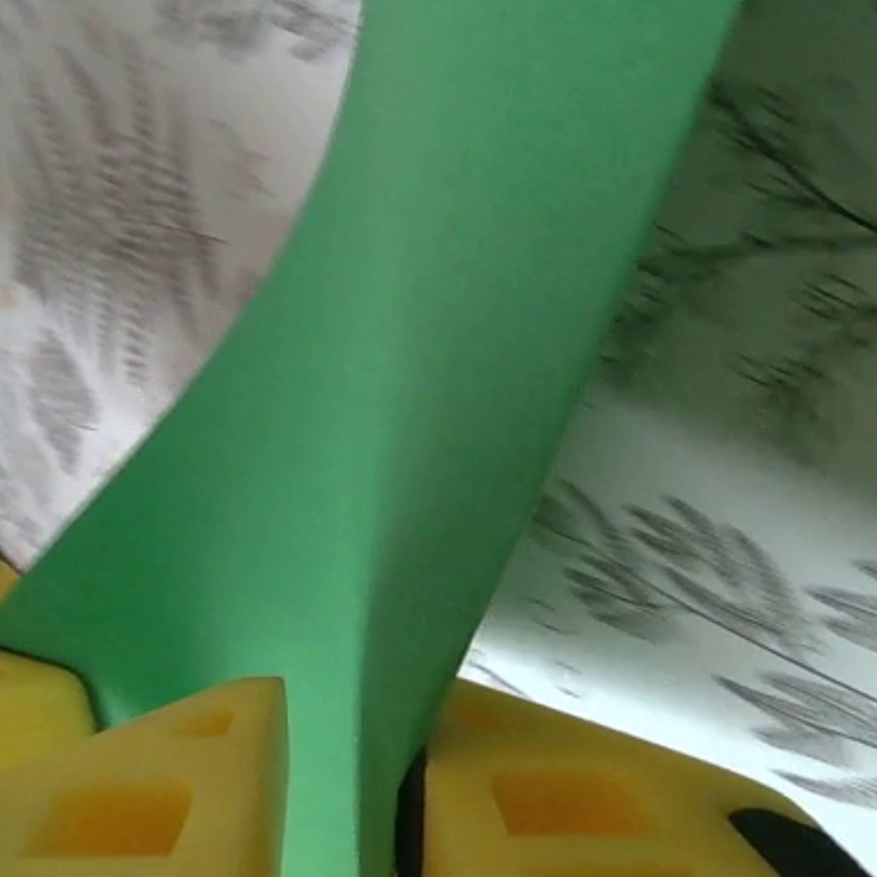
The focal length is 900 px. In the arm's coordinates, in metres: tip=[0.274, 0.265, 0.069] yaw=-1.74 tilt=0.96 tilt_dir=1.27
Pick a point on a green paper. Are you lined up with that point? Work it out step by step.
Green paper: at (512, 120)
Spot straight below the gripper: (677, 543)
Gap right in the image ≈ -0.005 m
Gap up in the image ≈ 0.059 m
Image right, in the arm's axes = (cos(yaw), sin(yaw)) = (cos(-1.74), sin(-1.74)) = (-0.168, -0.986)
Image up, in the arm's axes = (-sin(yaw), cos(yaw)) = (0.986, -0.168)
Move = gap right × image right + gap up × image up = -0.005 × (-0.168, -0.986) + 0.059 × (0.986, -0.168) = (0.059, -0.005) m
Target = tip + move = (0.274, 0.265) + (0.059, -0.005) = (0.333, 0.260) m
Length of the move = √(0.059² + (-0.005)²) = 0.059 m
Lined up (within 0.02 m)? 0.059 ≥ 0.02, so no
